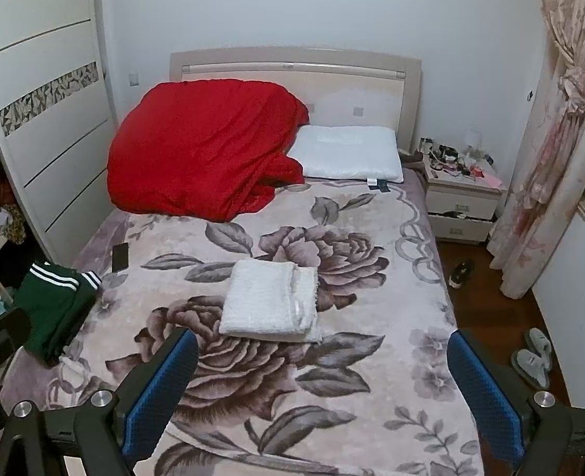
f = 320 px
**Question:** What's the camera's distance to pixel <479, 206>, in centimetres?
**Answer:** 153.1cm

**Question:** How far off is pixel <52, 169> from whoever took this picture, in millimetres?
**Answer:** 1363mm

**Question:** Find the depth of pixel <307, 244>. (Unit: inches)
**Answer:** 45.9in

